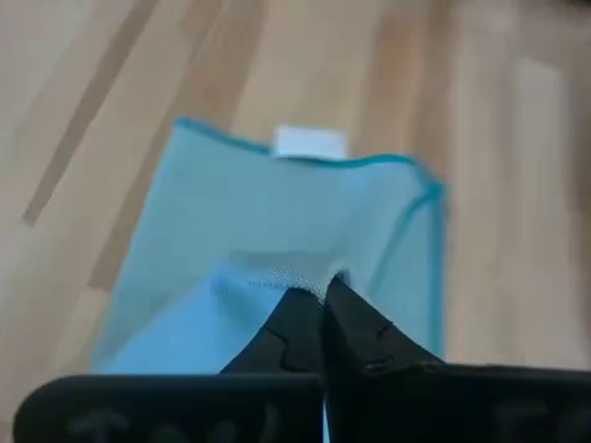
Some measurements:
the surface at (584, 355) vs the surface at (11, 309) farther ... The surface at (584, 355).
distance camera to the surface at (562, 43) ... 15.5 inches.
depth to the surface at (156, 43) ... 11.9 inches.
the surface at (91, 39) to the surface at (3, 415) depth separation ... 10.1 inches.
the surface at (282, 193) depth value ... 10.7 inches.
